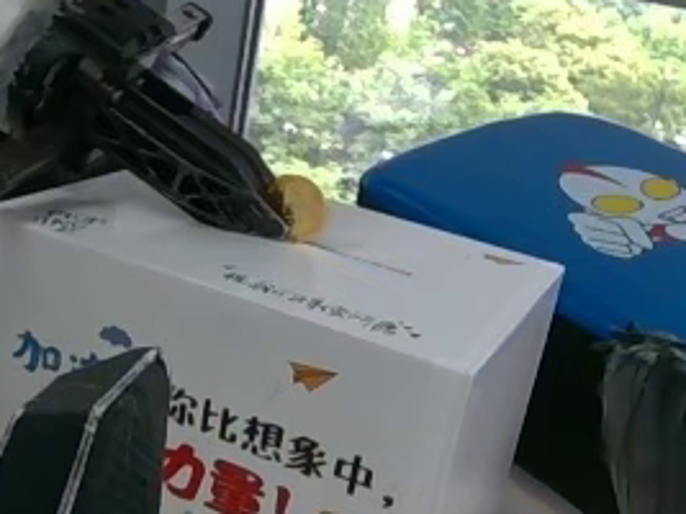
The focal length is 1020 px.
- Which is farther from the spot the photo was taken from, the point at 93,50 or the point at 399,373?
- The point at 93,50.
- How much larger is the depth of the small gold disc located at 301,204 than that of the point at 289,384?
- 6.4 cm.
- Say the depth of the point at 65,343.
- 30.4 cm.
- Tell me which of the point at 643,283 and the point at 245,268 is more distant from the lens.
- The point at 643,283.
- Let me know the depth of the point at 96,448.
- 7.7 cm.
- Distance from the small gold disc located at 301,204 to the point at 289,384?
- 8.3 cm.
- From the point at 245,268, how far is the point at 65,343?
- 6.0 cm.
